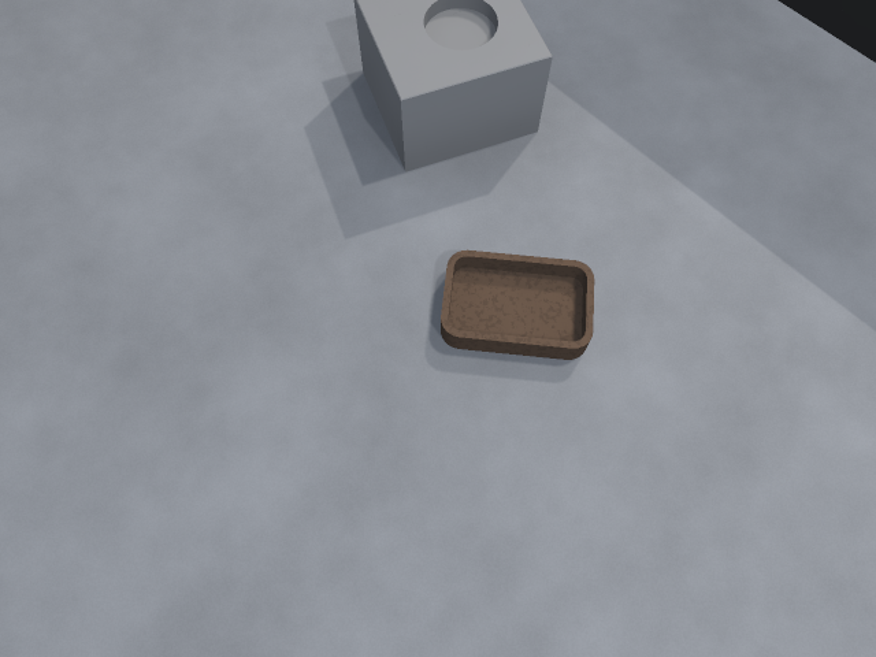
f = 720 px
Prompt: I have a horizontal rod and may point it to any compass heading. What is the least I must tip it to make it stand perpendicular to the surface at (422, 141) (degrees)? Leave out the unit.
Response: 0

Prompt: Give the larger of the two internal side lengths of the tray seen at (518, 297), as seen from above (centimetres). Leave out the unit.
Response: 6.2

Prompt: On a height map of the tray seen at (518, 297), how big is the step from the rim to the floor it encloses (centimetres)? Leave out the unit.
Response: 1.1

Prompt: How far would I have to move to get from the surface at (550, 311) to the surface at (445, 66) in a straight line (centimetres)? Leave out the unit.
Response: 12.4

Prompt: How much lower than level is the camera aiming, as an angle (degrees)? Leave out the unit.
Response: 66

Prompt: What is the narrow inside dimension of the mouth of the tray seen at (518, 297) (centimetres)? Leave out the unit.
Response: 3.8

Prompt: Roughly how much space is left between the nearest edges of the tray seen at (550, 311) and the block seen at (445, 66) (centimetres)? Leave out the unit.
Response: 6.1

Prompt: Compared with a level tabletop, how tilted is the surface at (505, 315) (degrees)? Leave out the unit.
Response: 0

